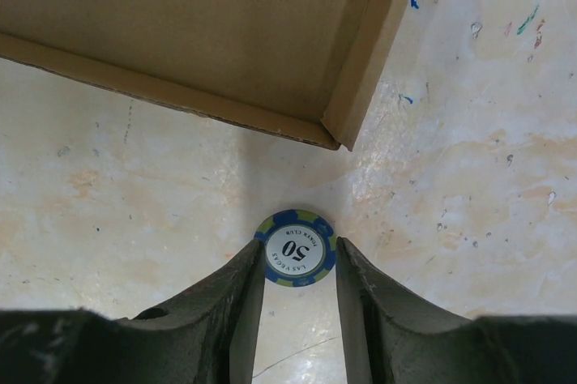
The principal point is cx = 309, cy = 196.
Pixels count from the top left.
[request] x, y, z in centimetres of the blue poker chip relative to the camera (x right, y down, z forward)?
[reply] (-0.6, 1.7, 15.9)
